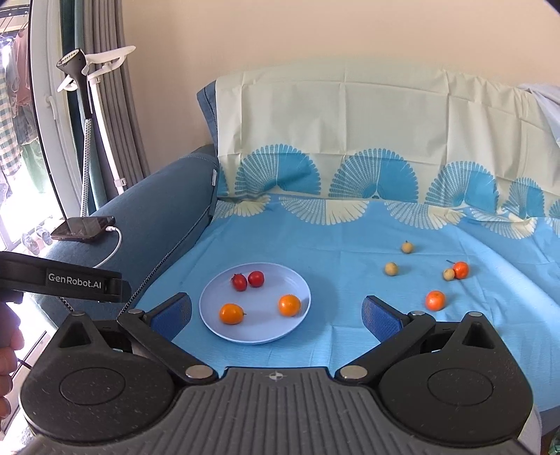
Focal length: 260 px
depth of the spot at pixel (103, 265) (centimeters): 37.4
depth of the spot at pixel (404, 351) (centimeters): 6.5
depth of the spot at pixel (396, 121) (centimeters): 64.0
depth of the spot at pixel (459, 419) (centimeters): 3.3
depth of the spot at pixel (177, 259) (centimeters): 59.2
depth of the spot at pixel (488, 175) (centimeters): 58.4
